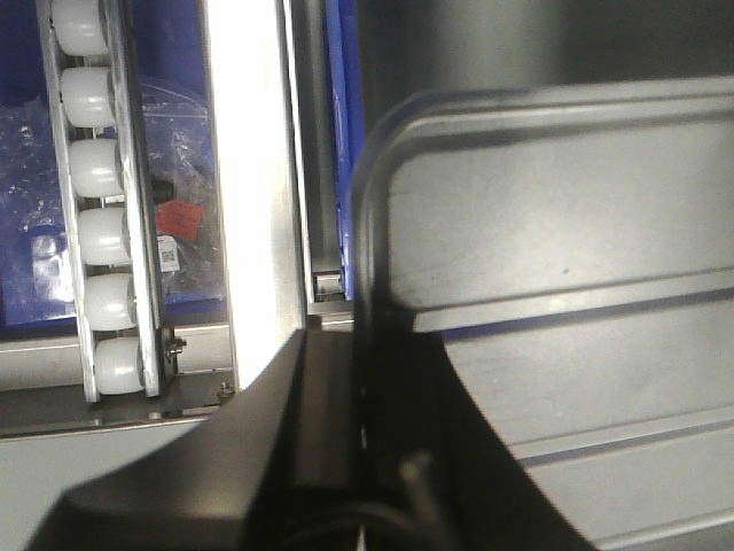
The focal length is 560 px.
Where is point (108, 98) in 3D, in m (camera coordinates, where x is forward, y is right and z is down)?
(0.299, -0.129, -0.080)

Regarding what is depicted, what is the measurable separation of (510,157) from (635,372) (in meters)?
0.074

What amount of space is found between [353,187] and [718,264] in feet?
0.321

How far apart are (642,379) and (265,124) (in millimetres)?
185

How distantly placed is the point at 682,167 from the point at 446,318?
0.211ft

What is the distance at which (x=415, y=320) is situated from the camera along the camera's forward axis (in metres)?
0.120

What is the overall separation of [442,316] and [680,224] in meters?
0.063

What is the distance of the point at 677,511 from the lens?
170 millimetres

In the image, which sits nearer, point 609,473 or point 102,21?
point 609,473

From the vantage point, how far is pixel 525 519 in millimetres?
64

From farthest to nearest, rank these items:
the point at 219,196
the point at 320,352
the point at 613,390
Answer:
the point at 219,196 > the point at 613,390 > the point at 320,352

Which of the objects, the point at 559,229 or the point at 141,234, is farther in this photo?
the point at 141,234

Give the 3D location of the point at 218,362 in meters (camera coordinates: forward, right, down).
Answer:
(0.335, -0.080, 0.066)

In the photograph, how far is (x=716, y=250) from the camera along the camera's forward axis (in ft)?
0.463

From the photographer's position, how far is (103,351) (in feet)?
0.999

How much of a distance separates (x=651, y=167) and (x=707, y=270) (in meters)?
0.035

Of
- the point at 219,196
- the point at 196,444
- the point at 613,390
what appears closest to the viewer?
the point at 196,444

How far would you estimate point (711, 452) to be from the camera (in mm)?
164

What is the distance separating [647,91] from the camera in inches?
4.69

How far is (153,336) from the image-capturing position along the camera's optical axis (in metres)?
0.309

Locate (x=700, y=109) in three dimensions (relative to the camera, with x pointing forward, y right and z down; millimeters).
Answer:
(124, 76, -31)

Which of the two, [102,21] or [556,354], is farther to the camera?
[102,21]

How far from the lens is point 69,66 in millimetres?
300
